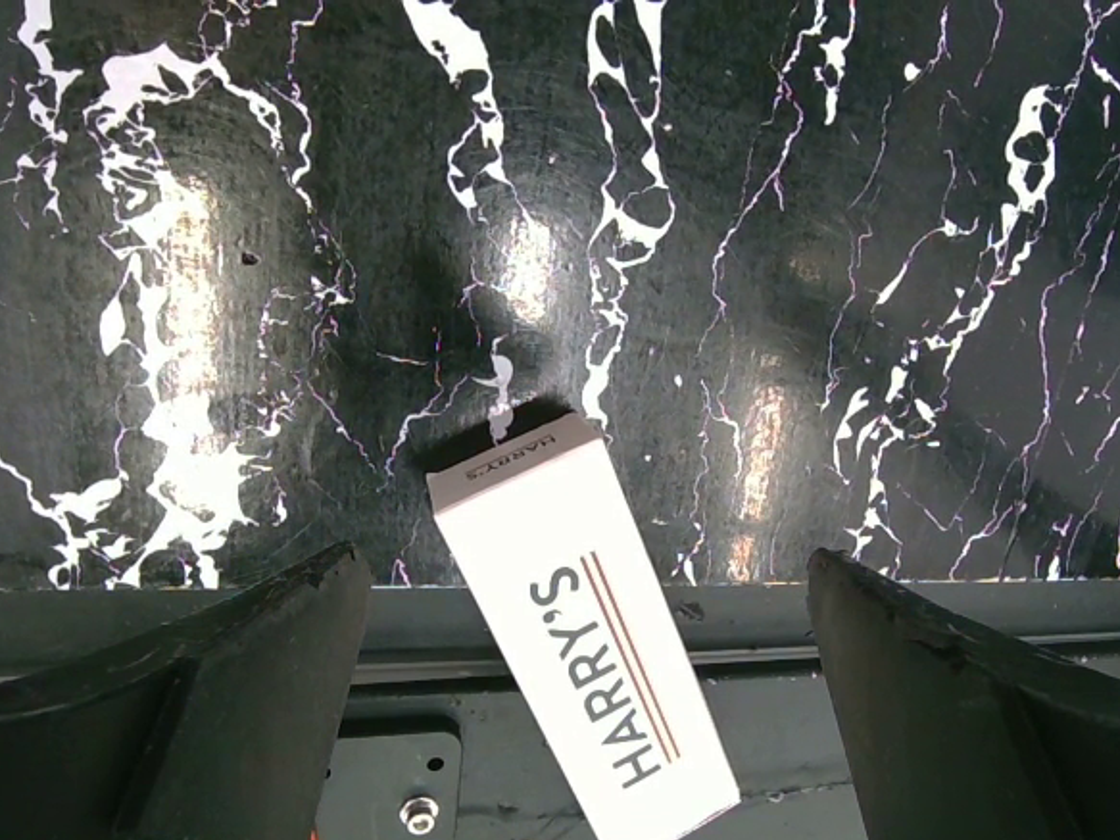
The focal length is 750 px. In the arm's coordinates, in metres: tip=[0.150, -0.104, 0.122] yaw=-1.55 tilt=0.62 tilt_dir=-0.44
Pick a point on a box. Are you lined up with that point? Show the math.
Box: pixel (533, 518)
Going straight down, the gripper lands at: (494, 422)
Offset right in the picture ≈ 0.006 m
Offset up in the picture ≈ -0.022 m
Picture right, in the arm's axes = (cos(yaw), sin(yaw)) = (cos(-1.55), sin(-1.55)) = (0.021, -1.000)
Picture up, in the arm's axes = (-sin(yaw), cos(yaw)) = (1.000, 0.021)
Move = offset right × picture right + offset up × picture up = 0.006 × (0.021, -1.000) + (-0.022) × (1.000, 0.021) = (-0.022, -0.006) m
Goal = tip + move = (0.150, -0.104) + (-0.022, -0.006) = (0.128, -0.110) m
Distance to move = √((-0.022)² + (-0.006)²) = 0.023 m
Lined up (within 0.02 m)? 0.023 ≥ 0.02, so no
